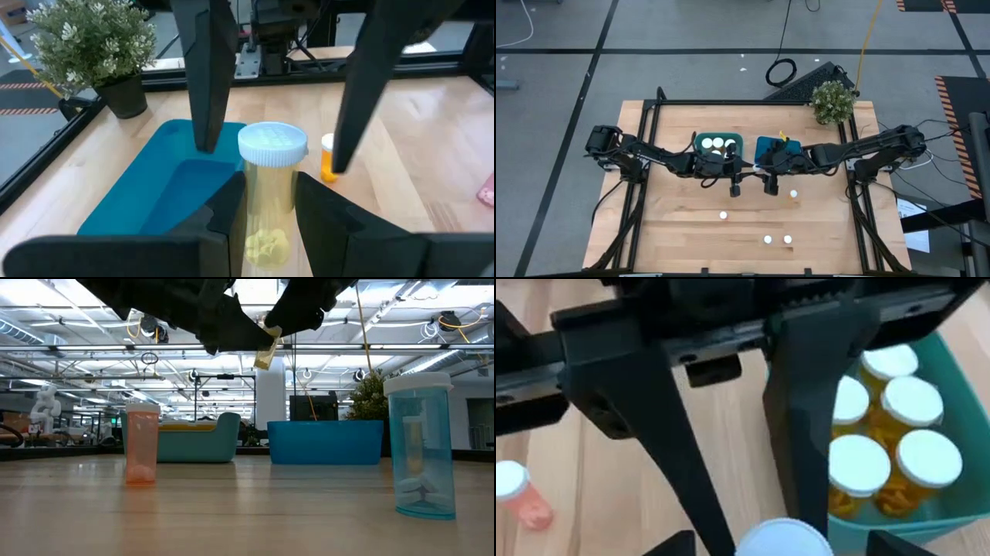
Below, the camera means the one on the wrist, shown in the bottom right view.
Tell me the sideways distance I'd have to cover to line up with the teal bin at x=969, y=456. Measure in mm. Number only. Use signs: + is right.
156

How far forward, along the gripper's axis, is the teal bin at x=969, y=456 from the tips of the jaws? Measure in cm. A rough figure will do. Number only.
18

